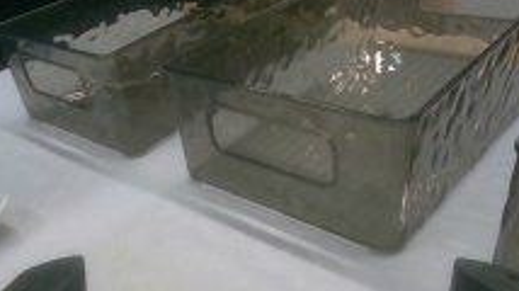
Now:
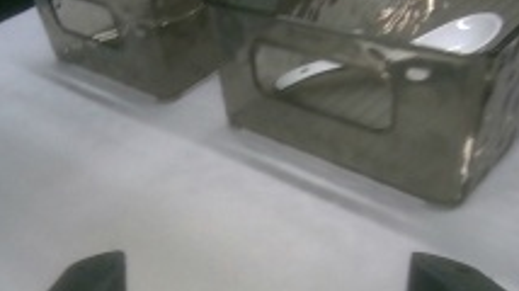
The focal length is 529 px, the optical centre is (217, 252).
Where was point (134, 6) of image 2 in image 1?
[101, 70]
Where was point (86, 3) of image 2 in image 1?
[56, 67]
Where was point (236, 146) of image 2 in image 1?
[197, 199]
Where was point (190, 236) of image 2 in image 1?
[152, 283]
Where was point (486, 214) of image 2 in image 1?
[423, 259]
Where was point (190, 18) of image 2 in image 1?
[154, 81]
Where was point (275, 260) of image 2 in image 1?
out of view
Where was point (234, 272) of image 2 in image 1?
out of view
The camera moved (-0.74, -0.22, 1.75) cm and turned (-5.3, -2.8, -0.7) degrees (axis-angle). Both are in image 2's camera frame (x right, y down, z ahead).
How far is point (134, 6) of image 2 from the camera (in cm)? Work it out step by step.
In image 1: (101, 70)
Lens distortion: small
Corrected for the turn = (101, 70) rotated by (5.3, 2.8, 0.7) degrees = (127, 14)
Shift in y = 14 − 6 = 8 px, too small to triangulate
Estimated depth ≈ 31.5 cm
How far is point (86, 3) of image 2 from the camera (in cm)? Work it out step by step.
In image 1: (56, 67)
Lens distortion: small
Corrected for the turn = (56, 67) rotated by (5.3, 2.8, 0.7) degrees = (81, 11)
Shift in y = 11 − 3 = 8 px, too small to triangulate
Estimated depth ≈ 35.2 cm
